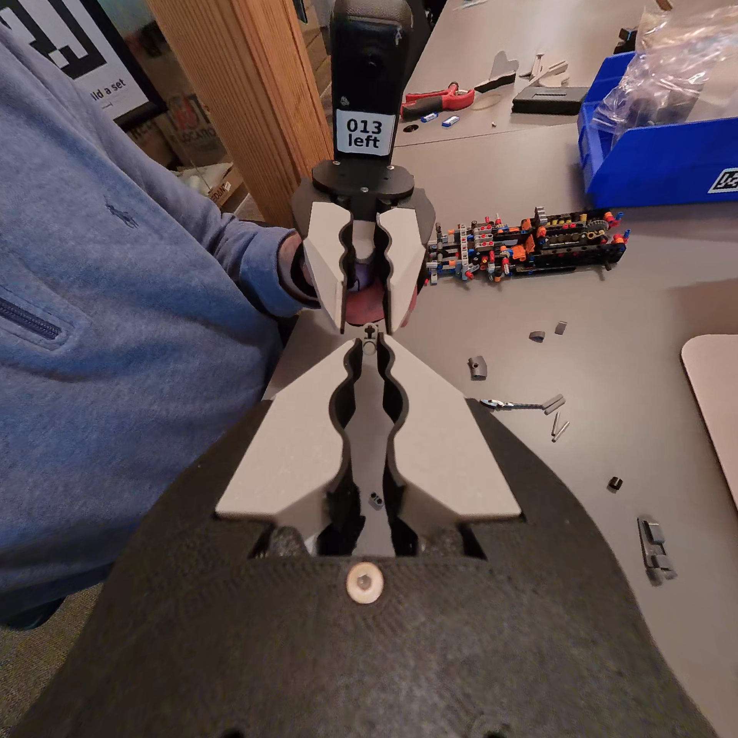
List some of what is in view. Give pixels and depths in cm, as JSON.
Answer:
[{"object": "thin axle", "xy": [516, 406], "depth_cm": 31.7}, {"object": "grey connector", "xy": [477, 368], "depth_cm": 34.2}, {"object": "part-built colourful lego chassis", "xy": [527, 246], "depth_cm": 39.6}, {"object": "black bush", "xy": [615, 484], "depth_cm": 25.8}]

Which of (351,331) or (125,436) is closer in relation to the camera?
(125,436)

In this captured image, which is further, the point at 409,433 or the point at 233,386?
the point at 233,386

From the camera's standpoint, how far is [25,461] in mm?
208

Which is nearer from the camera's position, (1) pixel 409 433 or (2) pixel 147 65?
(1) pixel 409 433

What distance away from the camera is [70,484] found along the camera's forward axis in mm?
229

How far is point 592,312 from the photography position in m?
0.35

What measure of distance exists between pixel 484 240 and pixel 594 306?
153mm

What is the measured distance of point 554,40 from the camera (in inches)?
30.41

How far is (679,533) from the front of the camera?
23.9cm

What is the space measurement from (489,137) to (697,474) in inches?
25.11

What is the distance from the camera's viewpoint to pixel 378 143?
0.730 feet

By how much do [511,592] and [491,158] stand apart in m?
0.69

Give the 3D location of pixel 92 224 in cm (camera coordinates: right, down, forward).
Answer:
(-22.5, -11.8, 25.2)

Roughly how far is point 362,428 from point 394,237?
0.708 ft

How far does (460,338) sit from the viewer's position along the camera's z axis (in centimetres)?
37.7

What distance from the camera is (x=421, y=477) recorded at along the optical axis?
71 mm

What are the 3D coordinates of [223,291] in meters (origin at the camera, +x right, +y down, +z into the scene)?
(-0.158, -0.084, 0.337)
